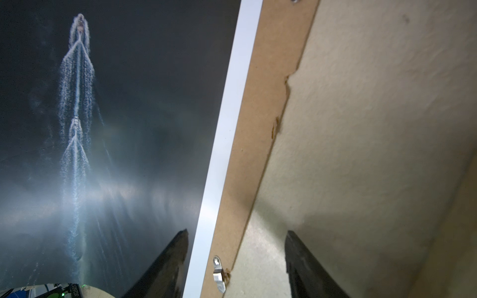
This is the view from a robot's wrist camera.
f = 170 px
* **the brown backing board seen at x=285, y=21 up/down offset (gripper frame):** Up: 107 millimetres.
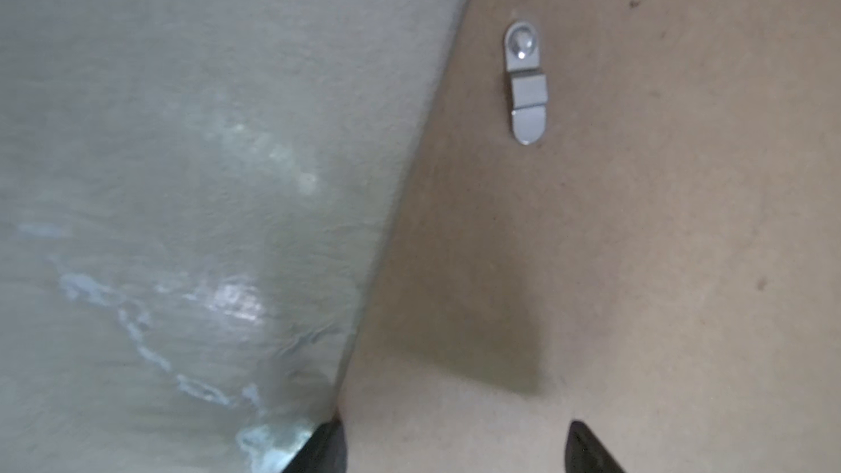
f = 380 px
* **the brown hardboard backing sheet seen at x=732, y=274 up/down offset (gripper frame):** Up: 28 millimetres.
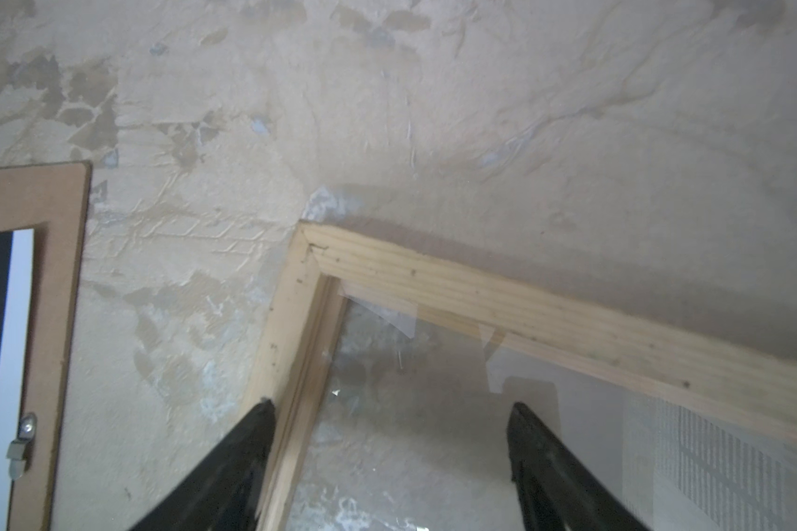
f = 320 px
* **the metal clip seen at x=17, y=453 up/down offset (gripper frame):** Down: 45 millimetres.
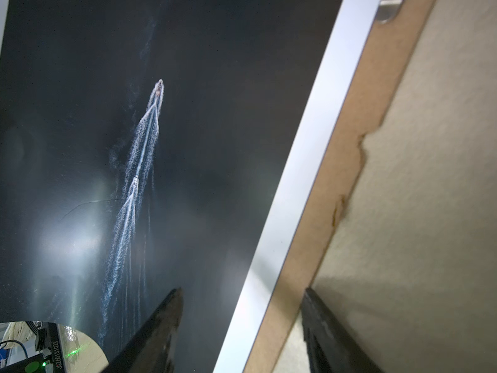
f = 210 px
* **the brown backing board seen at x=393, y=38 up/down offset (gripper frame):** Up: 98 millimetres.
